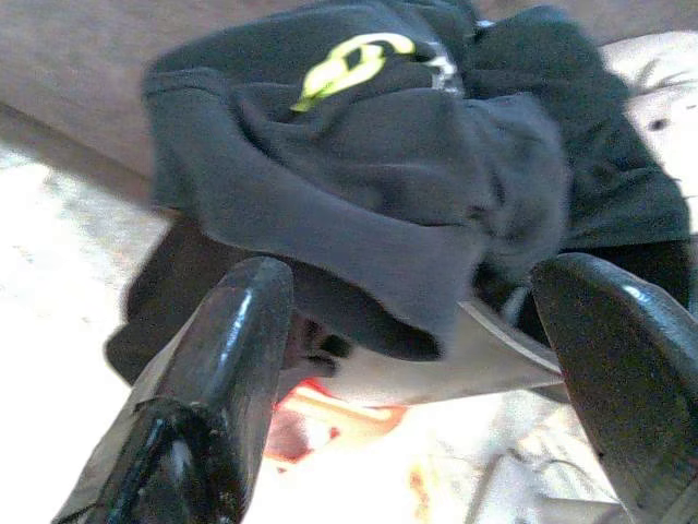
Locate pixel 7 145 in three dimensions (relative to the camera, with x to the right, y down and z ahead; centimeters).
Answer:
(-64.5, -21.3, 82.9)

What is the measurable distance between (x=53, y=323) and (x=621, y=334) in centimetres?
88.2

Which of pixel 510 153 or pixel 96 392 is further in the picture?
pixel 96 392

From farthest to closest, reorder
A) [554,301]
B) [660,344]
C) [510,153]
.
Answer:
[510,153], [554,301], [660,344]

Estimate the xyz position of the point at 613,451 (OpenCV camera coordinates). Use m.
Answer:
(0.046, 0.033, 0.076)

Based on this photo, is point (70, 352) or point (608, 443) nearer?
point (608, 443)

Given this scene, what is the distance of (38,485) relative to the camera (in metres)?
0.668

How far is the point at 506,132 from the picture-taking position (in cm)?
23.6

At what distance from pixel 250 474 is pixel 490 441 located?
110.2cm

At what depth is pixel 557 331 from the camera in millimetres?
94

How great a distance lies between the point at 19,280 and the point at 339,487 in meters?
0.686

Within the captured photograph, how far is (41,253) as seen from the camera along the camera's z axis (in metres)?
0.785

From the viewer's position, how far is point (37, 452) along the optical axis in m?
0.681

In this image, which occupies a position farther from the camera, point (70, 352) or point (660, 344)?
point (70, 352)

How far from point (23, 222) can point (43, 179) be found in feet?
0.308

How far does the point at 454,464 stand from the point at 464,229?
0.940 metres

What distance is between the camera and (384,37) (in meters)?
0.200

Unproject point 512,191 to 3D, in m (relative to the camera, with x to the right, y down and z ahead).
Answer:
(0.083, -0.034, 0.224)

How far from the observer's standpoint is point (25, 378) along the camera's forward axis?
2.326ft

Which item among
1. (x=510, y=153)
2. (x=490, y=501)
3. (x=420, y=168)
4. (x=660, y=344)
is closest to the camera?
(x=660, y=344)

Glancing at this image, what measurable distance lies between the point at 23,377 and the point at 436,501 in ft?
2.639

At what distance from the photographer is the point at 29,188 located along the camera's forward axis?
0.818 metres

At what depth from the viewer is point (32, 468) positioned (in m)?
0.672
